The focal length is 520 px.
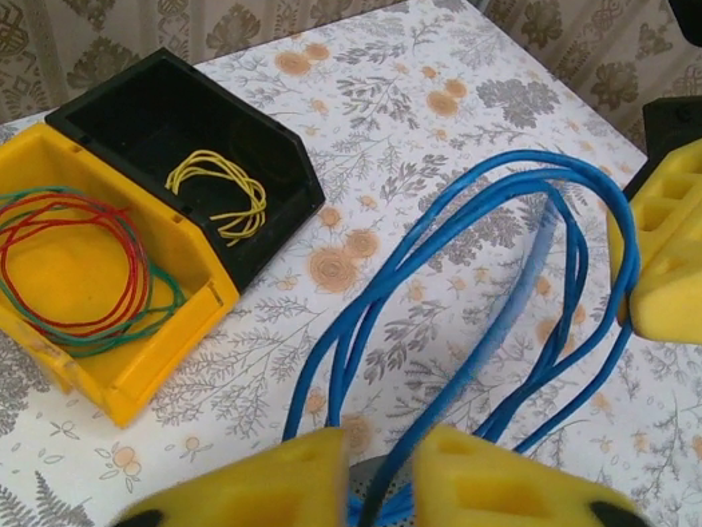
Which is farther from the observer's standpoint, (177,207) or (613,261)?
(177,207)

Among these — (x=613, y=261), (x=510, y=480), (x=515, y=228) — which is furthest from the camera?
(x=515, y=228)

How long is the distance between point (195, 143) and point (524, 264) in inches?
13.24

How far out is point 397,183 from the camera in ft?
1.757

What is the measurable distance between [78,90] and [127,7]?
8.9 centimetres

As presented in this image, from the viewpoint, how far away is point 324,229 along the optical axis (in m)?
0.481

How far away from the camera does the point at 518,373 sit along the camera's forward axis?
45.6cm

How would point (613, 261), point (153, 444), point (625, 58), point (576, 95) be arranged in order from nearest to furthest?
point (613, 261)
point (153, 444)
point (625, 58)
point (576, 95)

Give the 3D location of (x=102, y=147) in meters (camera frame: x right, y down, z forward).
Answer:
(-0.175, -0.082, 0.370)

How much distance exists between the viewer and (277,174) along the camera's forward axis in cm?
46.0

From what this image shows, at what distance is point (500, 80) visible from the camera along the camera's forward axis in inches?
26.76

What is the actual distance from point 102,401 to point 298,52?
1.457 feet

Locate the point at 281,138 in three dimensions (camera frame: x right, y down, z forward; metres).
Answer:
(-0.056, -0.102, 0.425)

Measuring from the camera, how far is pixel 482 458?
75mm

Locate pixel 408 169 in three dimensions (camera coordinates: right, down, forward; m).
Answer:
(0.061, -0.100, 0.550)

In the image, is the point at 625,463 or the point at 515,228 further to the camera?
the point at 515,228

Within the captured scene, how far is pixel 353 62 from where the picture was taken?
619 mm

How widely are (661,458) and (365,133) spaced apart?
0.421 m

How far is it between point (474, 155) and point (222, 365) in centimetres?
36.7

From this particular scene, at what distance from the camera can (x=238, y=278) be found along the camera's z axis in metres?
0.388

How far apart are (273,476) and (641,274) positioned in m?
0.112

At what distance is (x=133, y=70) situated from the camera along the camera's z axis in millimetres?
415
